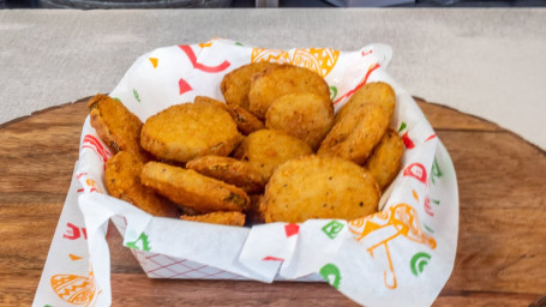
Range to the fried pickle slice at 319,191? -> Roughly 47.8 centimetres from the viewpoint.
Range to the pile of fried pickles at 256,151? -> Roughly 52.0 centimetres from the viewpoint.
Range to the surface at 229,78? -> Roughly 58.8 centimetres from the viewpoint.
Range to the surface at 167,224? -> Roughly 44.9 centimetres from the viewpoint.
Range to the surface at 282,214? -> Roughly 47.2 centimetres from the viewpoint.
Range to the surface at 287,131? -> Roughly 53.9 centimetres from the viewpoint.
